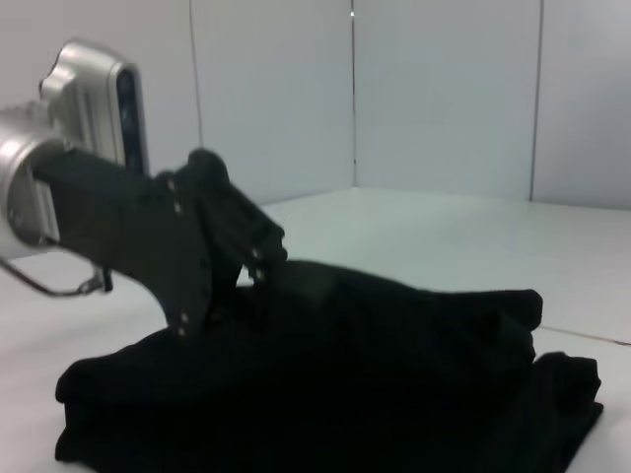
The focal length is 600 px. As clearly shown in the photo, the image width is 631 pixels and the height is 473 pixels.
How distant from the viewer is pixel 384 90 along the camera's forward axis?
1.257 meters

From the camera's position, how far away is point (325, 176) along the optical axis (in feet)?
4.241

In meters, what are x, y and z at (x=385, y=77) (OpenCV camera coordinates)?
(0.133, -0.335, 1.251)

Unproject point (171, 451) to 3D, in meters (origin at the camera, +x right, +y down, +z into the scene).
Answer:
(-0.084, 0.121, 0.339)

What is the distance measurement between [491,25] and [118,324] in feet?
2.791

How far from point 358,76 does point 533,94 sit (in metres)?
0.394

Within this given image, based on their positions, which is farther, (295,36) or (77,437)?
(295,36)

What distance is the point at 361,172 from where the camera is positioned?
4.399 feet

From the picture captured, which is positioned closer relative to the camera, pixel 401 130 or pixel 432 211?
pixel 432 211

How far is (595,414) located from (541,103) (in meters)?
0.786

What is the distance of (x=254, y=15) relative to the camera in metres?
1.101

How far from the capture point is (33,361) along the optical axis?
0.479m

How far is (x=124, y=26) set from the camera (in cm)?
93.2

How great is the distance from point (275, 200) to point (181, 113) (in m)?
0.266

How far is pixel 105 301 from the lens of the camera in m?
0.624

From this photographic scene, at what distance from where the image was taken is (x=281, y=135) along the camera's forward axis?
46.73 inches

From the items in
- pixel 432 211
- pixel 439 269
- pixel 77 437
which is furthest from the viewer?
pixel 432 211

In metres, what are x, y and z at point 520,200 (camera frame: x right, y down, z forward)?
(0.366, -0.069, 1.105)

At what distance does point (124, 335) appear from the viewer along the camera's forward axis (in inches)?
20.65

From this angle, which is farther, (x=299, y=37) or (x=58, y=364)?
(x=299, y=37)

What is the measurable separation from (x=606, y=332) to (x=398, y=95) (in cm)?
83.4

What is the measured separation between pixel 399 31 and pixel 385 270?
68.6cm

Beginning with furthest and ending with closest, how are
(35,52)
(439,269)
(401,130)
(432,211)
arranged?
1. (401,130)
2. (432,211)
3. (35,52)
4. (439,269)
